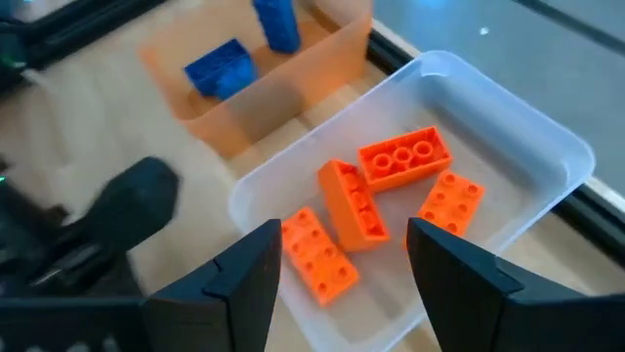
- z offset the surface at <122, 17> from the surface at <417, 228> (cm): 31
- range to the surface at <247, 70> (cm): 30
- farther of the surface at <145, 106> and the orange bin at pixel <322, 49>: surface at <145, 106>
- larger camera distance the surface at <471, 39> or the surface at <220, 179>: surface at <471, 39>
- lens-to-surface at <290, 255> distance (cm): 22
